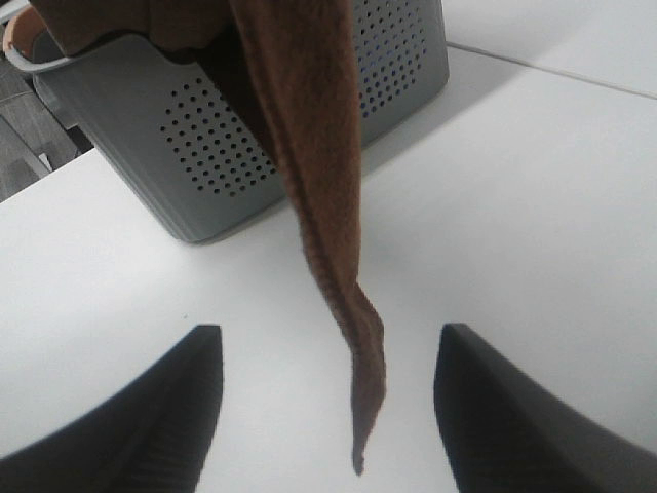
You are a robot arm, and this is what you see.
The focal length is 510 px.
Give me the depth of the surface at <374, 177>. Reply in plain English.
Looks like 41.5cm.
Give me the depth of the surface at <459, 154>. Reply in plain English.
Looks like 40.2cm.
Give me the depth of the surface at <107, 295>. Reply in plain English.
Looks like 41.4cm.
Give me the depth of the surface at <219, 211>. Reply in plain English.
Looks like 41.5cm.
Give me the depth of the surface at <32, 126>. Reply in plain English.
Looks like 243.4cm.
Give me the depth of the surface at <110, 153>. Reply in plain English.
Looks like 36.2cm.
